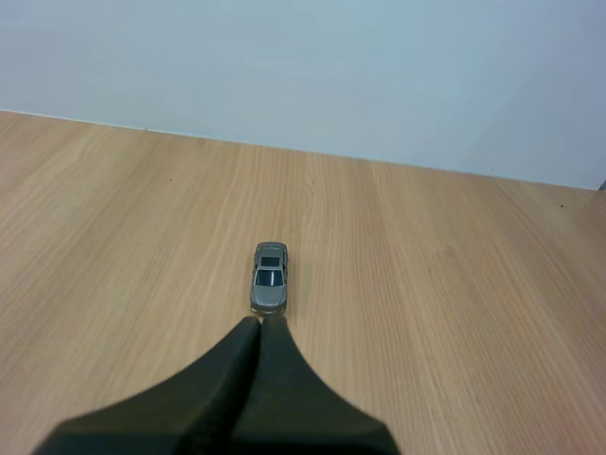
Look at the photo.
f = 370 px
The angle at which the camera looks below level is 39°.
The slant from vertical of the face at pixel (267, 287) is 73°.
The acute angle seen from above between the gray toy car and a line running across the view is 87°.
